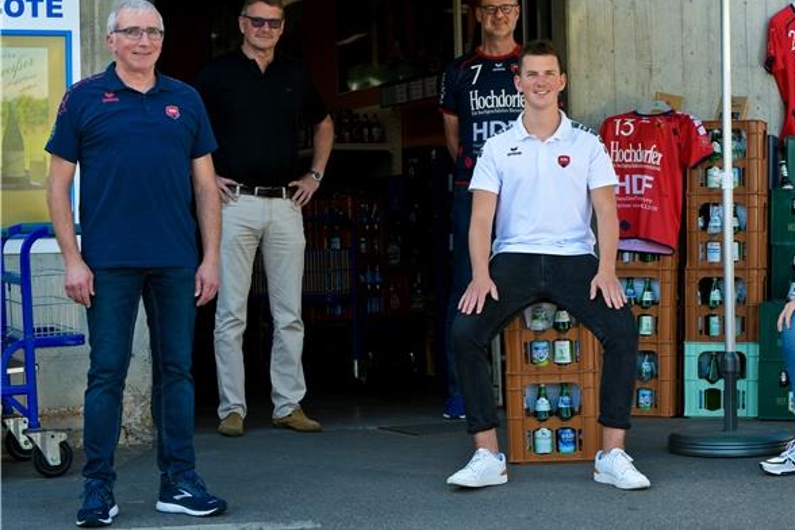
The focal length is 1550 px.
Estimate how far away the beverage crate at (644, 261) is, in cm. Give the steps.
Endpoints: (617, 262), (678, 264)
Real size: about 34.7 cm
Size in pixels = sqrt((678 - 617)^2 + (264 - 262)^2) = 61 px
Distance = focal length * real size / size in pixels = 1550 * 34.7 / 61 = 881.7 cm
